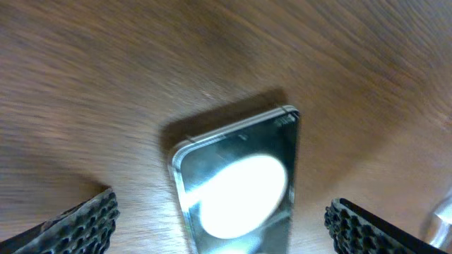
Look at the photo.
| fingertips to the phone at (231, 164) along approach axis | 2.6 centimetres |
